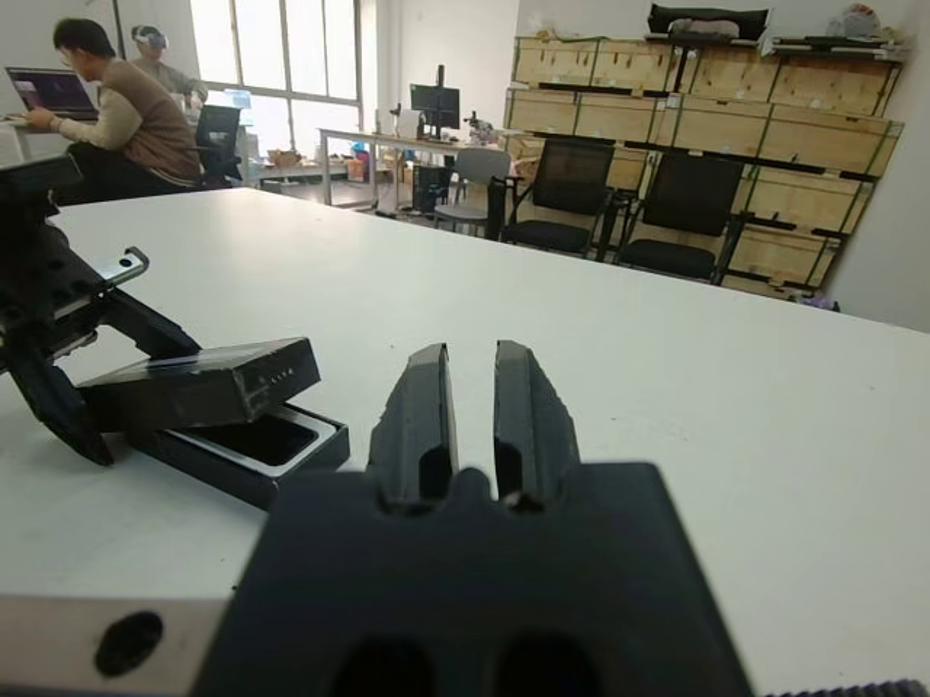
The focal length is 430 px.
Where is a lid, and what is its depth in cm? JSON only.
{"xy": [204, 382], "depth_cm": 19.2}
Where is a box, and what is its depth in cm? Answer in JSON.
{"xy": [276, 443], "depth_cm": 21.0}
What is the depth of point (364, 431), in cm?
25.6
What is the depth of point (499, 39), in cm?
357.6
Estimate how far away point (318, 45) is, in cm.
407.8
